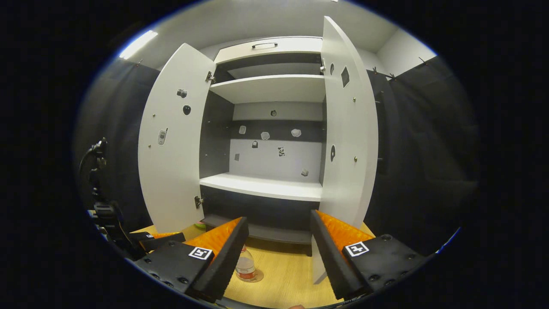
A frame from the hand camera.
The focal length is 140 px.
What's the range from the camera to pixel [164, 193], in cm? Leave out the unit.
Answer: 31.0
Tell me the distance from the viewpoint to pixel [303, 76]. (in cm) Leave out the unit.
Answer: 40.7
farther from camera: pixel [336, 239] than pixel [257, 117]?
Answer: no
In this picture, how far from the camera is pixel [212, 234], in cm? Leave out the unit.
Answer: 9.6
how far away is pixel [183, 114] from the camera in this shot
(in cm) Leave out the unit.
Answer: 36.9
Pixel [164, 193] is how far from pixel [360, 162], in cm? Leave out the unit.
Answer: 49.1
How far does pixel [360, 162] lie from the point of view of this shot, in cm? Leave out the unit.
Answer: 15.6
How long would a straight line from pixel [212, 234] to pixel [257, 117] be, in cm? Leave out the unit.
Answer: 69.8
